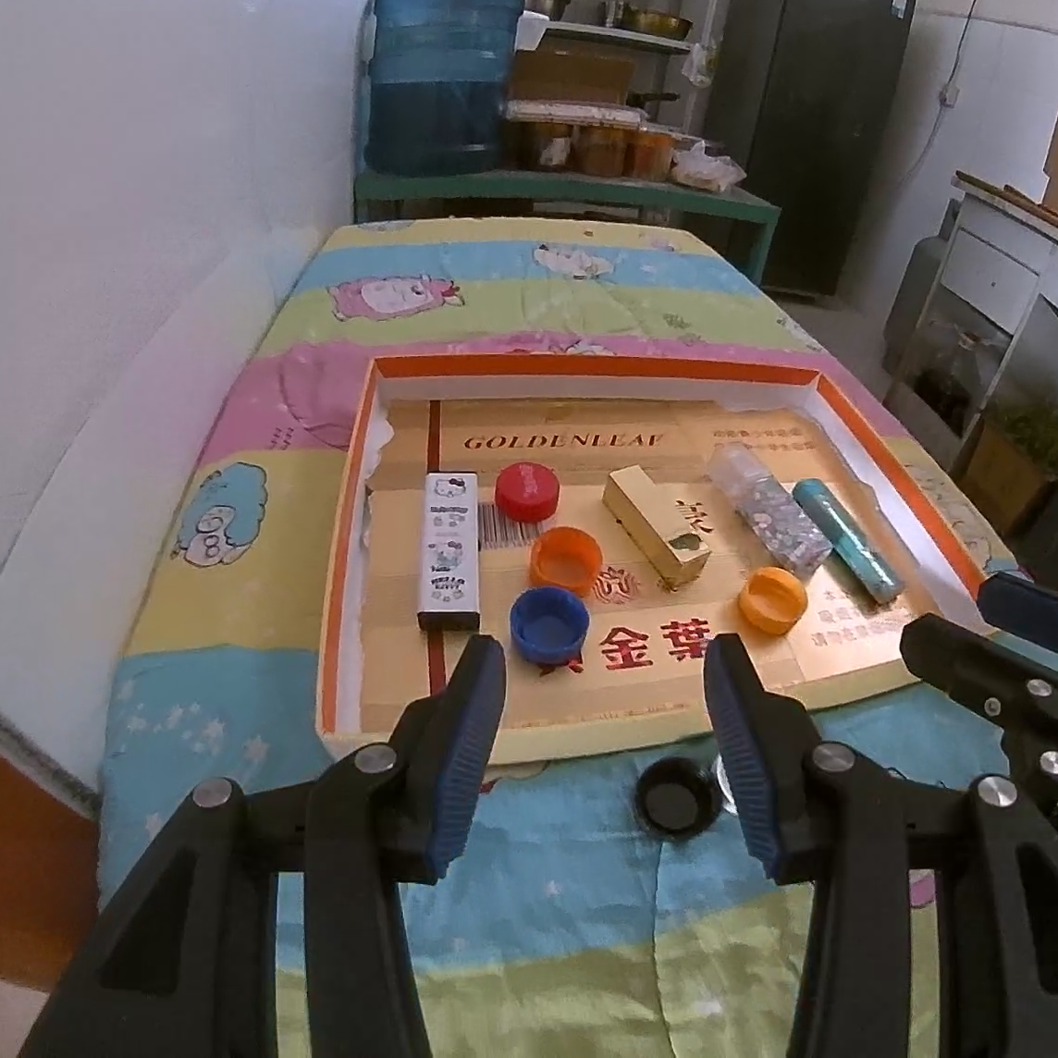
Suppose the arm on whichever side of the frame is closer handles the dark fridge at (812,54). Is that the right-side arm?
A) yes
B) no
A
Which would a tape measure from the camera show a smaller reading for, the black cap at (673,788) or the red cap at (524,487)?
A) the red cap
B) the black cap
B
